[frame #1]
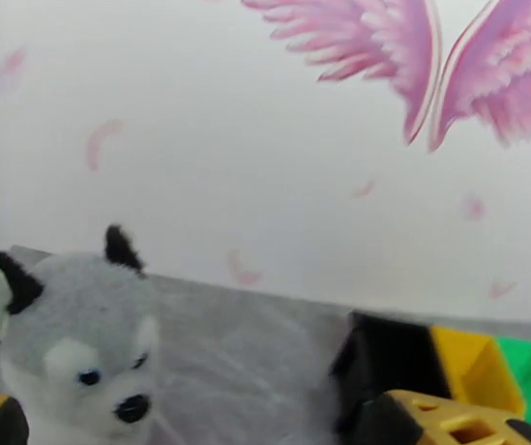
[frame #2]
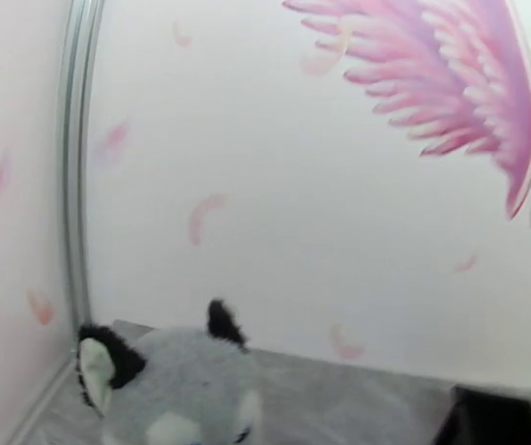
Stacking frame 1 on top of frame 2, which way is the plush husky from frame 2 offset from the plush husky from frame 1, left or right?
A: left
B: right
B: right
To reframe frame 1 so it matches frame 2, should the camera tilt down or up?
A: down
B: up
B: up
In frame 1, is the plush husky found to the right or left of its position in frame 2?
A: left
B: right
A: left
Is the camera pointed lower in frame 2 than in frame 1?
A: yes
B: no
B: no
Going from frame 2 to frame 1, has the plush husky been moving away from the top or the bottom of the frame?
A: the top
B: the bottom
B: the bottom
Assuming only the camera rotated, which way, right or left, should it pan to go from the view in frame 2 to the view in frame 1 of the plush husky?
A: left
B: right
B: right
